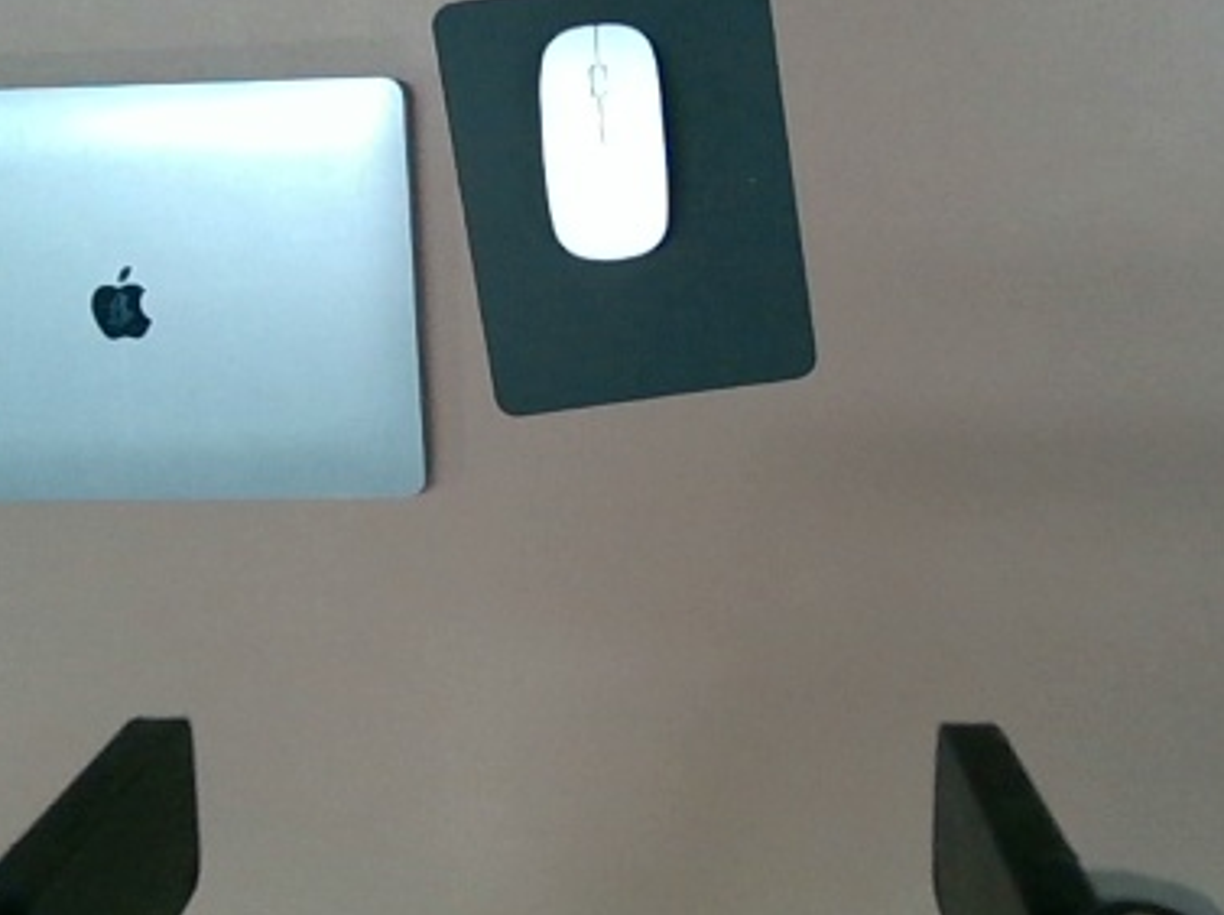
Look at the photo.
The true width of the white mouse at x=602, y=85 is 6 cm.
The span of the white mouse at x=602, y=85 along its longest direction is 11 cm.
